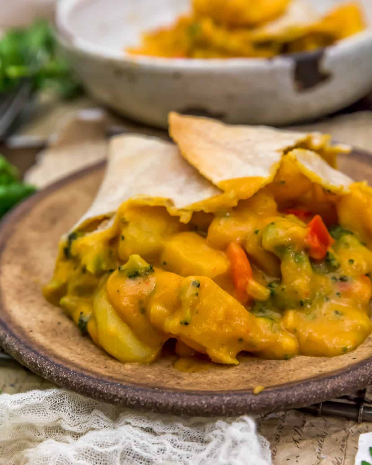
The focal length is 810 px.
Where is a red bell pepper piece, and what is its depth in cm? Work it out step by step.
Position in the image: (299, 213)
Edges: (284, 210), (311, 216)
Span in pixels = √((311 - 284)² + (216 - 210)²) = 28 px
Real span ≈ 1.1 cm
Depth = focal length × real span / span in pixels = 810 × 1.1 / 28 = 31.8 cm
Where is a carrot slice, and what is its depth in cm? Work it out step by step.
Position in the image: (239, 270)
Edges: (235, 242), (245, 303)
Span in pixels = √((245 - 235)² + (303 - 242)²) = 62 px
Real span ≈ 2.3 cm
Depth = focal length × real span / span in pixels = 810 × 2.3 / 62 = 30.0 cm
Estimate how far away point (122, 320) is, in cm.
29.9
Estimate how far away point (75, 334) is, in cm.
31.5
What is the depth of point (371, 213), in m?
0.311
